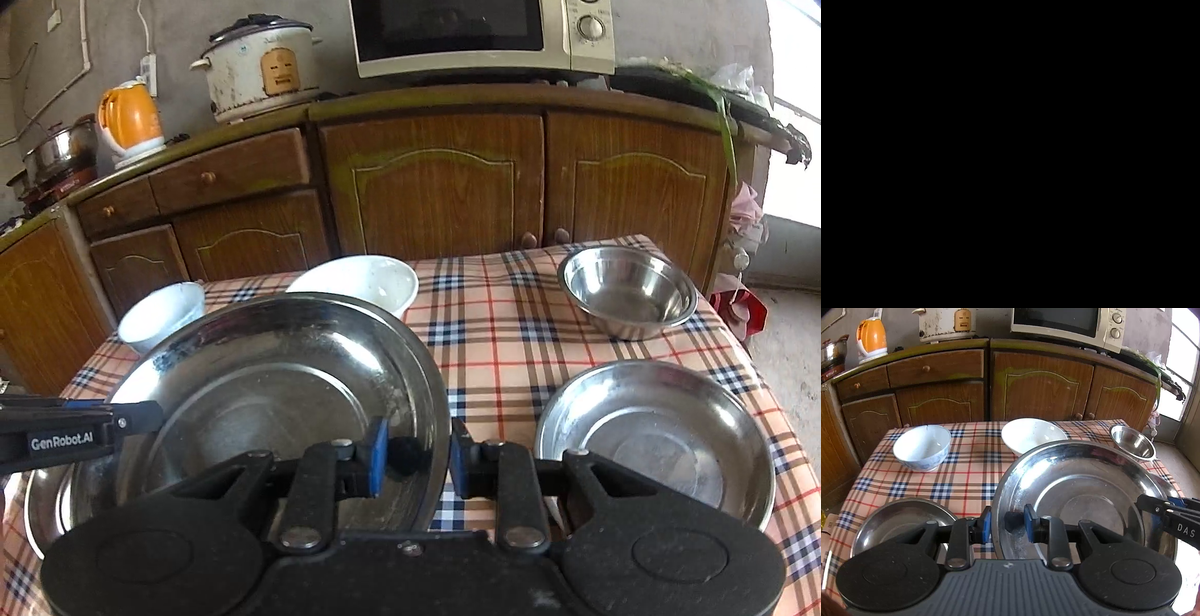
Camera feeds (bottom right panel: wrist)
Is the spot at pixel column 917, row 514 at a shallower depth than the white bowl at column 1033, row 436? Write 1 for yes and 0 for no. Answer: 1
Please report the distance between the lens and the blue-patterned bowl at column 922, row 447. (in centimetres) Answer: About 38.6cm from the camera.
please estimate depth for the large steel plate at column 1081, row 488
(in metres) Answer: It's about 0.196m away.
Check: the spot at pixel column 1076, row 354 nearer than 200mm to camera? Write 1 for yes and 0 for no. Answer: 0
